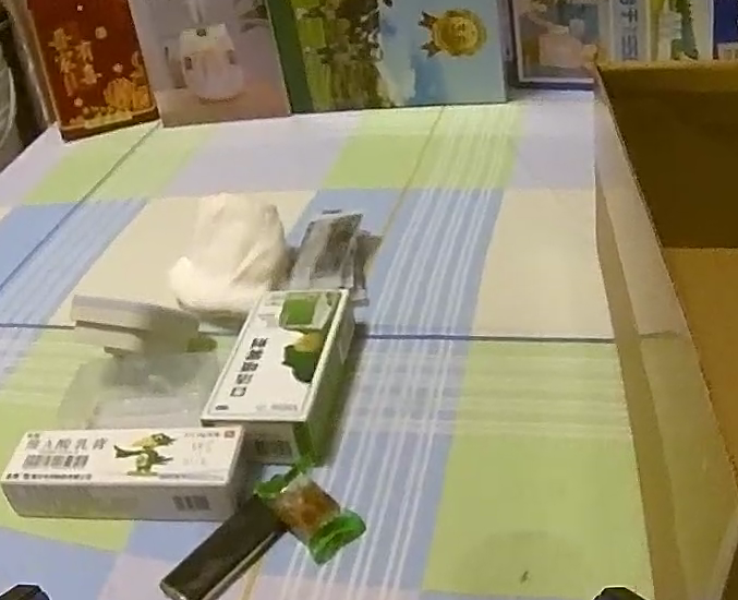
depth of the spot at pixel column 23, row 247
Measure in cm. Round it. 64 cm
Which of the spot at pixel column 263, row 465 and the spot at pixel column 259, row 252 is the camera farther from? the spot at pixel column 259, row 252
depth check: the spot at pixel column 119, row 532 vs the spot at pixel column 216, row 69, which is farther the spot at pixel column 216, row 69
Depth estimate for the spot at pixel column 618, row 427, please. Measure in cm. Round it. 39 cm
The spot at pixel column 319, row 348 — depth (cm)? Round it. 43 cm
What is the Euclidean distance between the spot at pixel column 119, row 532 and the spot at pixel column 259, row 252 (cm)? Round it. 20 cm
